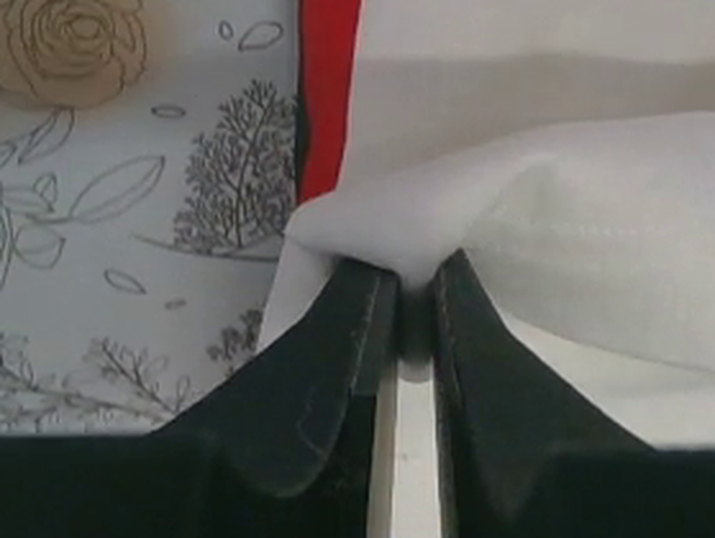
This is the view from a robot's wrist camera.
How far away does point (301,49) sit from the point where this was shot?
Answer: 0.184 metres.
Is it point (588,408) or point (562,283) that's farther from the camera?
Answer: Point (562,283) sits farther back.
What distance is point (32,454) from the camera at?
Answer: The camera is 0.034 metres from point (32,454).
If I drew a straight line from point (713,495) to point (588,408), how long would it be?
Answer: approx 0.056 metres
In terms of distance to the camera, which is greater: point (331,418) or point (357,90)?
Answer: I'd go with point (357,90).
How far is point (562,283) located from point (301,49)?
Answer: Around 0.066 metres.
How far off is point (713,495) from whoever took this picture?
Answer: Approximately 0.032 metres.
